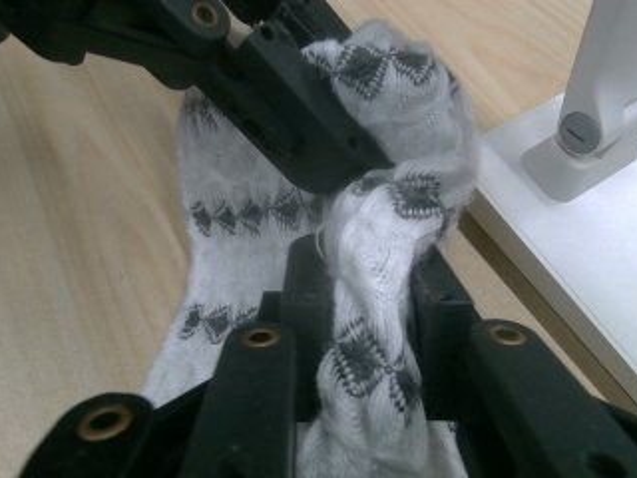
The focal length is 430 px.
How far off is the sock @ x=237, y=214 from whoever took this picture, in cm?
12.1 cm.
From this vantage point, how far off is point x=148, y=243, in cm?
Around 15.5 cm.
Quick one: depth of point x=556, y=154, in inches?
Roughly 5.6 in.
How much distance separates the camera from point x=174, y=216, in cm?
Depth: 16.0 cm.
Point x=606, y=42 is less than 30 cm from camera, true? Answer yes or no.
yes
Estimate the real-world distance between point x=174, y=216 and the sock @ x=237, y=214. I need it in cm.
I get 5.0 cm.
